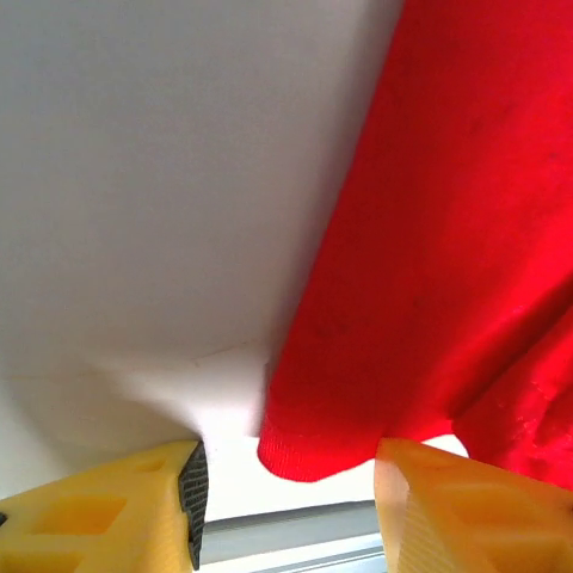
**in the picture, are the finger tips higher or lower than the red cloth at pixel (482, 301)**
lower

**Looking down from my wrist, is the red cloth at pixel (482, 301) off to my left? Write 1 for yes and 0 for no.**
0

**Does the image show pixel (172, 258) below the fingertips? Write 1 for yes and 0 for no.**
0

